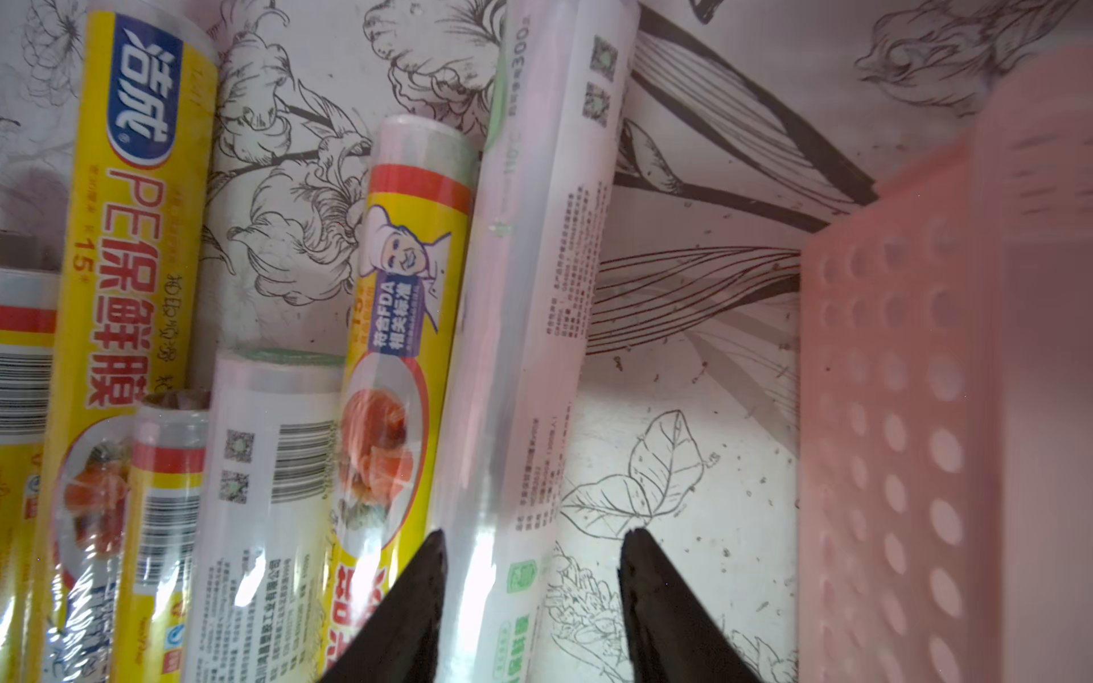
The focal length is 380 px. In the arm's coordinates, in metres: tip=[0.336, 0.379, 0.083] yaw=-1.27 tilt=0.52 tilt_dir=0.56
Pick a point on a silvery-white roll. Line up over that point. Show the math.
Silvery-white roll: pixel (536, 266)
Where the gripper would land: (553, 501)
Gap right in the image ≈ -0.005 m
Gap up in the image ≈ 0.072 m
Image right, in the arm's axes = (cos(yaw), sin(yaw)) = (cos(-1.27), sin(-1.27)) = (0.296, -0.955)
Image up, in the arm's axes = (-sin(yaw), cos(yaw)) = (0.955, 0.296)
Move = gap right · image right + gap up · image up = -0.005 · (0.296, -0.955) + 0.072 · (0.955, 0.296) = (0.067, 0.026) m
New position = tip + move = (0.336, 0.379) + (0.067, 0.026) = (0.403, 0.405) m
Length of the move = √(0.067² + 0.026²) = 0.072 m
Lined up to begin with (within 0.02 m)? 0.072 ≥ 0.02, so no
